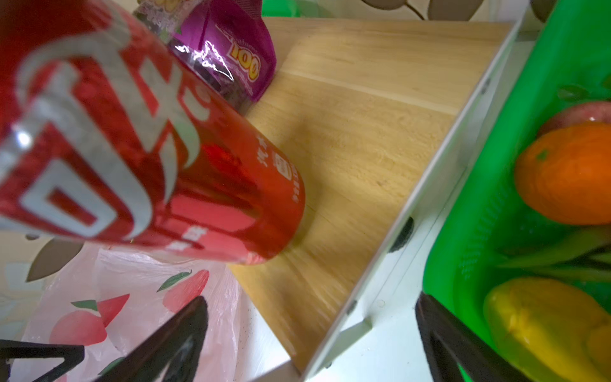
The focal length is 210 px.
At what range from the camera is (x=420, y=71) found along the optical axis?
128 mm

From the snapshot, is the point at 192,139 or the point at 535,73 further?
the point at 535,73

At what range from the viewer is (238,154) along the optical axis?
8.5 centimetres

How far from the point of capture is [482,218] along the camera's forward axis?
0.518ft

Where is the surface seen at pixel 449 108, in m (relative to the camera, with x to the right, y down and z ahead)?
(0.071, -0.038, 0.112)

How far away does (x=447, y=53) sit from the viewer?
12.5 cm

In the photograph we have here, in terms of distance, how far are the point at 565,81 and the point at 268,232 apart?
0.30 meters

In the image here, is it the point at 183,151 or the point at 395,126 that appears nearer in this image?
the point at 183,151

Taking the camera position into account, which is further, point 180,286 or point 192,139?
point 180,286

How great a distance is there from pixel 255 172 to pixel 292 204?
0.03 metres

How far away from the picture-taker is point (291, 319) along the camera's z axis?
0.355 ft

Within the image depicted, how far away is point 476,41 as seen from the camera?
0.12 metres

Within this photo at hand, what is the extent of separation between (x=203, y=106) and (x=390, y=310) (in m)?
0.25

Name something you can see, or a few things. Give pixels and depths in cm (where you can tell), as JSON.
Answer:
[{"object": "green basket", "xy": [479, 231], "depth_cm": 16.1}, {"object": "red cola can", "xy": [132, 149]}]

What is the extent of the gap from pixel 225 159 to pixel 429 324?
9.1 centimetres

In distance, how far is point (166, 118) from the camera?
0.06 meters

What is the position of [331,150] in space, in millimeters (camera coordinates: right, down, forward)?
(11, -21, 136)

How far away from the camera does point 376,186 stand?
0.11m
